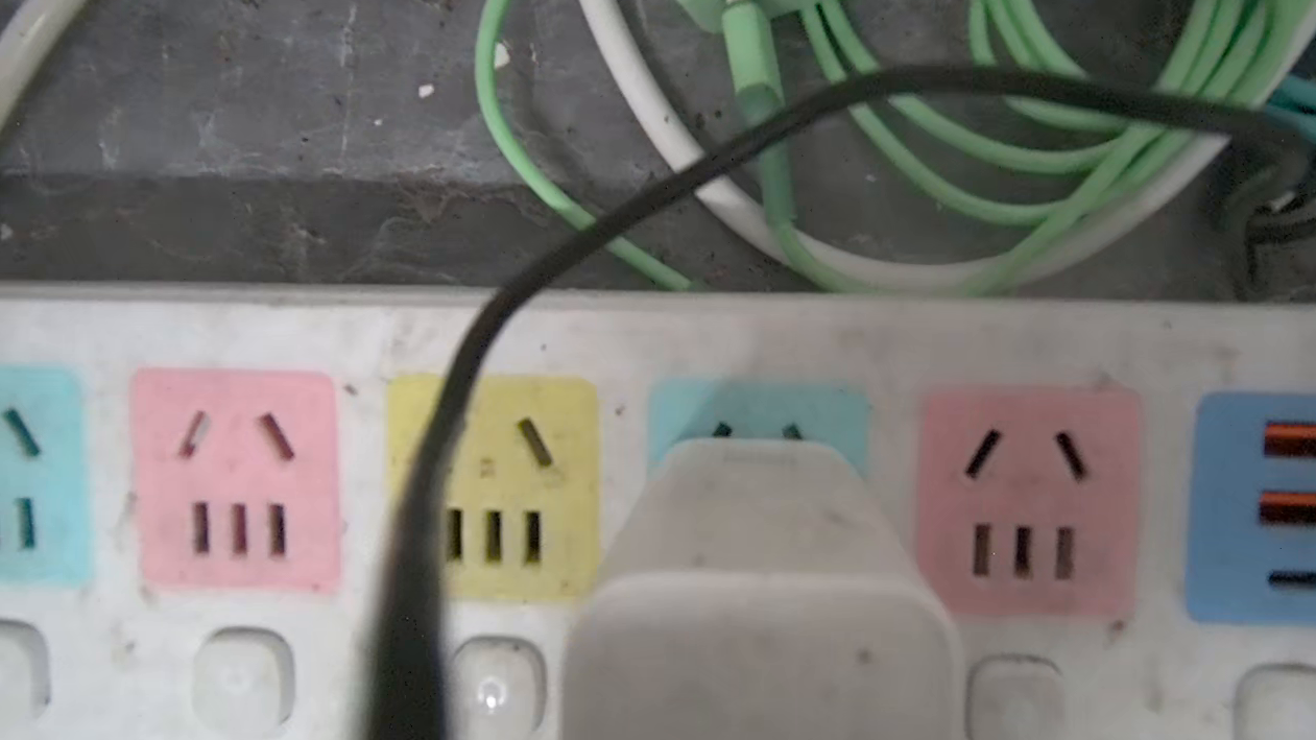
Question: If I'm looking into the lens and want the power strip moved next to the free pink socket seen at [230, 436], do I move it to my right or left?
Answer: right

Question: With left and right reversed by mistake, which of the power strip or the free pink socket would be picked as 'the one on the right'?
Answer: the free pink socket

